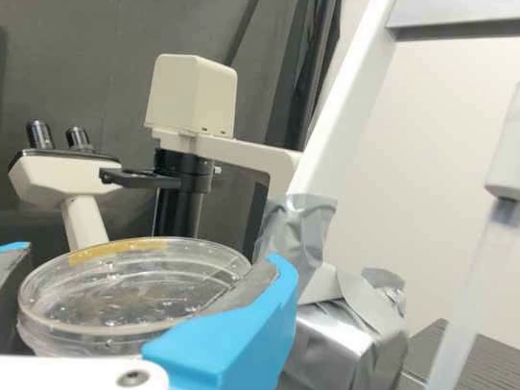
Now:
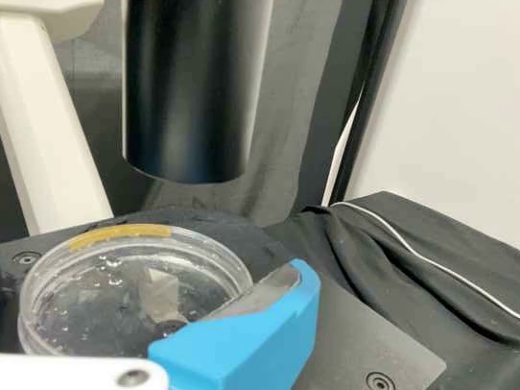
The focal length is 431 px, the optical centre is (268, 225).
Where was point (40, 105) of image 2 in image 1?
[94, 235]
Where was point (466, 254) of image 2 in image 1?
hidden
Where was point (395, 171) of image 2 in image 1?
hidden
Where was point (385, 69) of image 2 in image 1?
hidden
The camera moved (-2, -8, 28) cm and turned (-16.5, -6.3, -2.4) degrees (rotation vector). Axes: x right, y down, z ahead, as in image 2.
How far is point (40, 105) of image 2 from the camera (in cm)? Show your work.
In image 1: (94, 235)
Lens distortion: small
Without the rotation = (94, 235) rotated by (16.5, 6.3, 2.4) degrees = (144, 104)
Parallax in x = 144 - 40 = 104 px
Pixels from centre = 144 - 268 = -124 px
Depth = (focal length * move right - pixels from centre * move ahead) / parallax = (431 * (-2) - (-124) * 28) / 104 = (-862 - (-3472)) / 104 = 2610 / 104 = 25.1 cm
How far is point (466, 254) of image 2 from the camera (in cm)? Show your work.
In image 1: hidden, so can't triangulate
Depth ~ 61.0 cm
